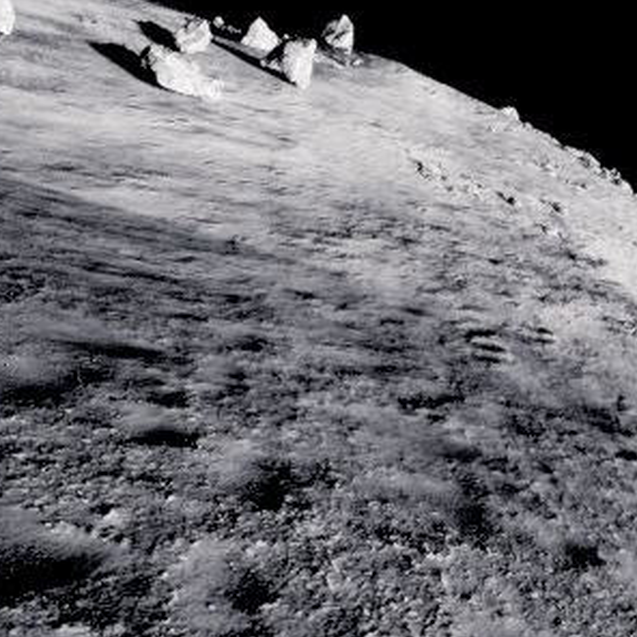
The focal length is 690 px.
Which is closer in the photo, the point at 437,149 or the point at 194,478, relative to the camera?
the point at 194,478

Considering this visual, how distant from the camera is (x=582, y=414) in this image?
12.6 meters

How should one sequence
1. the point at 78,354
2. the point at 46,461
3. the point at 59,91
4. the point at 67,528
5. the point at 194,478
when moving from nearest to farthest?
the point at 67,528, the point at 46,461, the point at 194,478, the point at 78,354, the point at 59,91

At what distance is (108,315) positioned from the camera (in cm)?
844

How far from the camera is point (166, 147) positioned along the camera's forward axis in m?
23.1

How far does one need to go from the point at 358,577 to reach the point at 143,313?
541cm

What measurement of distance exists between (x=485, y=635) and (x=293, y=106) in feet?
113

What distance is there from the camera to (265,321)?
433 inches

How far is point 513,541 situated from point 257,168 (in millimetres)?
20196

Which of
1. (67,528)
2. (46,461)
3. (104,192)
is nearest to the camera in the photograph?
(67,528)

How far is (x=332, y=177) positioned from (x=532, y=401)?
17.4m

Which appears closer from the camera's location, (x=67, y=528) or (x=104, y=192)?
(x=67, y=528)

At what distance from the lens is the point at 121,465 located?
5001mm

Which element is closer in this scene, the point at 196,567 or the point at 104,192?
the point at 196,567

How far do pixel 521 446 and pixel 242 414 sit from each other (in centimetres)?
437

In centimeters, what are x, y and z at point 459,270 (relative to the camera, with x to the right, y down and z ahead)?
(423, -137, 2152)

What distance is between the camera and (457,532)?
6069 millimetres

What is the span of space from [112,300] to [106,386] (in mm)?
3016

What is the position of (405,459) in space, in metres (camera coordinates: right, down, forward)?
(0.93, 1.55, 7.39)

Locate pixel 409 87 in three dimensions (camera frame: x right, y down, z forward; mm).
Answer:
(7280, -18582, 59171)

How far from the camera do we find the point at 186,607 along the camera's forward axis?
3.72 metres

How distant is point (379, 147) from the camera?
122 ft

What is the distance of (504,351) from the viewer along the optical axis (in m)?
15.3
